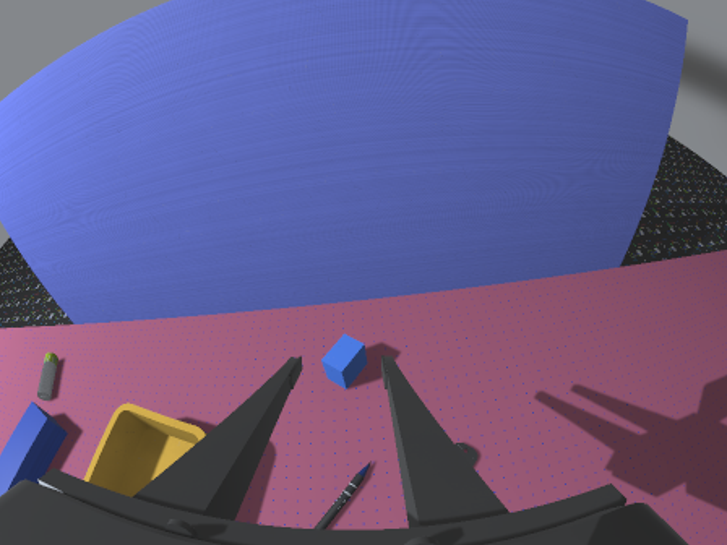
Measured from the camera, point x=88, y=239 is 0.628 m away.
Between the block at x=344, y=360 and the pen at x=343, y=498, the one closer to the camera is the pen.
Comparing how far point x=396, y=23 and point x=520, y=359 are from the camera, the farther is point x=396, y=23.
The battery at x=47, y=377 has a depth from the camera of 0.298 m.
